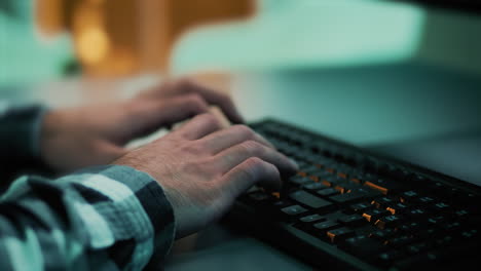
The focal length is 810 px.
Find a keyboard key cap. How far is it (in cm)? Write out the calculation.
Location: (309, 199)
Edge pixels: (290, 194), (331, 204)
Apparent span = sqrt((331 - 290)^2 + (204 - 194)^2) = 42 px
Physical span: about 2.2 cm
Depth = focal length * physical span / apparent span = 810 * 2.2 / 42 = 42.4 cm
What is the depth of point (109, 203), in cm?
38.9
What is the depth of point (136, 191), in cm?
39.6
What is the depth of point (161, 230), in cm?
39.2
